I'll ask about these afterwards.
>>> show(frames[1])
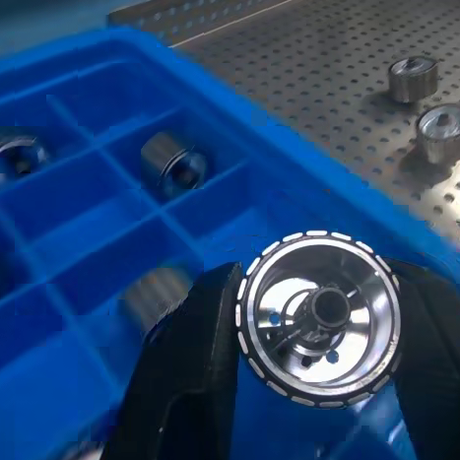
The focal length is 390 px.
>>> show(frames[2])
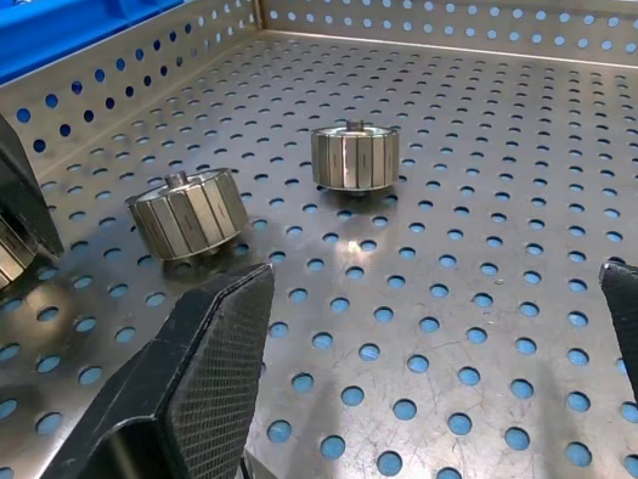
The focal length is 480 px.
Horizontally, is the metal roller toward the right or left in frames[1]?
right
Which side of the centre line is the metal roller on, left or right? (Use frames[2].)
left
